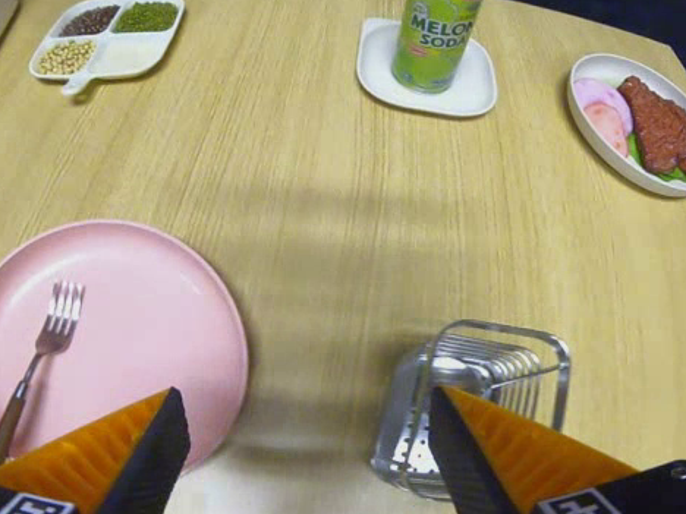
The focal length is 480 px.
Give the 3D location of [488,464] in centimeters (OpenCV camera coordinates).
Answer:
(3.6, 6.0, 10.5)

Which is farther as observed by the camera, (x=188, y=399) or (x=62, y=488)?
(x=188, y=399)

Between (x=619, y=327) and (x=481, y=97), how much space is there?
10.34 inches

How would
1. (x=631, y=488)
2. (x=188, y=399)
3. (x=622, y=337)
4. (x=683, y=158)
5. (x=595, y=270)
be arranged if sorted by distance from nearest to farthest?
(x=631, y=488) → (x=188, y=399) → (x=622, y=337) → (x=595, y=270) → (x=683, y=158)

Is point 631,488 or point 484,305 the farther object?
point 484,305

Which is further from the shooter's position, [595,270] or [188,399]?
[595,270]

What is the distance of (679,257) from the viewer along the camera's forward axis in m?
0.36

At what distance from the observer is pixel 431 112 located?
39.9 cm

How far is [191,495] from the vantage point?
24.9 centimetres

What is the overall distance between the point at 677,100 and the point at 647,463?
1.410ft

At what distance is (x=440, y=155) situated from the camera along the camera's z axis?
1.264 ft

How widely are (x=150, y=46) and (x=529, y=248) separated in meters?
0.41

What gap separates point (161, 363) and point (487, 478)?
0.23 m

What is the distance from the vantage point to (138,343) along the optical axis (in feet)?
0.94

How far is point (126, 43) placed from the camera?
398 mm

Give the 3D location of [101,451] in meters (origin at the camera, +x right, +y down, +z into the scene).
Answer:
(-0.060, 0.060, 0.103)

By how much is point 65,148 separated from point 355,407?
0.33 m

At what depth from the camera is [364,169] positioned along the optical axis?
372 mm

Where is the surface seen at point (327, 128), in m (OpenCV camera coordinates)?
(-0.012, -0.123, 0.388)

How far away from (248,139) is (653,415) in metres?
0.41

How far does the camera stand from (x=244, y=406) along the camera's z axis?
11.01 inches

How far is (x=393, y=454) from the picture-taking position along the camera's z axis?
0.24 meters

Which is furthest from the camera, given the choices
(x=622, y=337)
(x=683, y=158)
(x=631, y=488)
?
(x=683, y=158)
